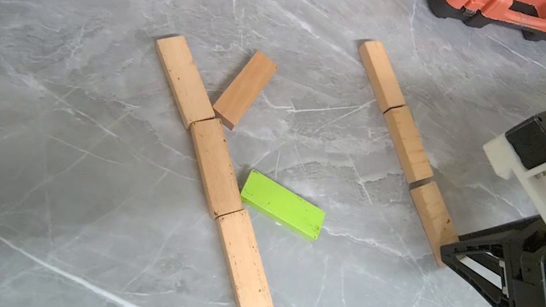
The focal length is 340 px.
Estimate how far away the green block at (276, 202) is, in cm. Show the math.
Real size ≈ 7.5 cm
Edge pixels: (244, 183), (321, 228)
Size in pixels = √((321 - 244)² + (228 - 183)²) = 89 px
Depth = focal length × real size / size in pixels = 340 × 7.5 / 89 = 28.7 cm
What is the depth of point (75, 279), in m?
0.230
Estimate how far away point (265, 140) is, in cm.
31.2
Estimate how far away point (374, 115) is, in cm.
36.8
